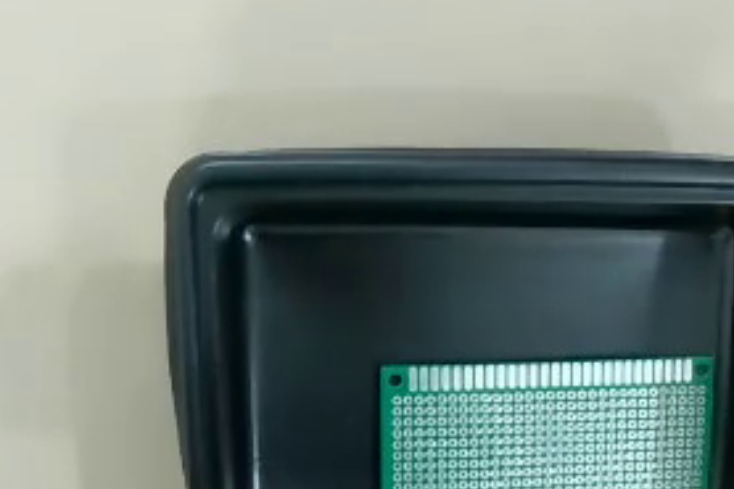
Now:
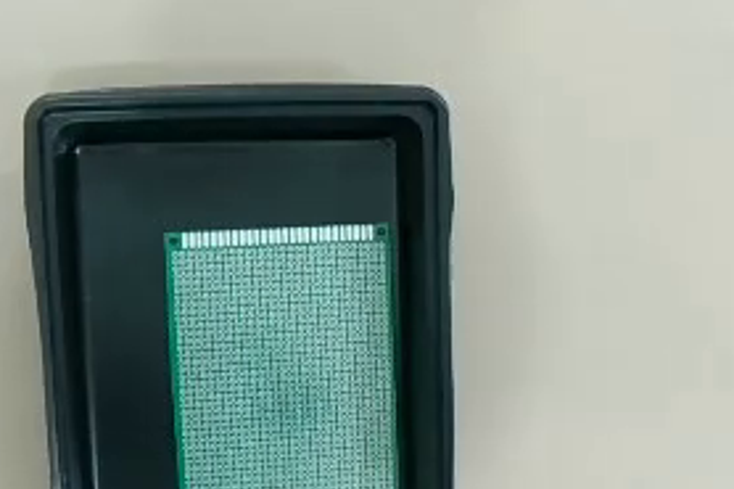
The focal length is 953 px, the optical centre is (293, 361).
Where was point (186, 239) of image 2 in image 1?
[414, 377]
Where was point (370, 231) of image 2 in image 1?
[689, 368]
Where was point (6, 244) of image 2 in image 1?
[128, 372]
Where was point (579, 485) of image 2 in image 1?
out of view
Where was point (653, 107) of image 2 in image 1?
out of view
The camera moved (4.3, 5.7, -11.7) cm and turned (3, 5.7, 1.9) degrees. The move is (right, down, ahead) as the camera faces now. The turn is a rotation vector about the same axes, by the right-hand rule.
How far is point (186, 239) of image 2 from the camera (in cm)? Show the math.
Same point in image 1: (414, 377)
Lens distortion: small
Without the rotation = (414, 377) rotated by (-3, -5.7, -1.9) degrees = (320, 424)
Disparity in y = 424 − 239 = 185 px
Pixels from centre = 424 − 361 = 63 px
Depth = (focal length × move down − pixels from centre × move ahead) ÷ disparity = (953 × 5.7 − 63 × (-11.7)) ÷ 185 = (5432.1 − (-737.1)) ÷ 185 = 6169.2 ÷ 185 = 33.3 cm
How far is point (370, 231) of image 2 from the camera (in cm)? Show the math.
Same point in image 1: (689, 368)
Lens distortion: too large to triangulate
Estimated depth ≈ 33.6 cm
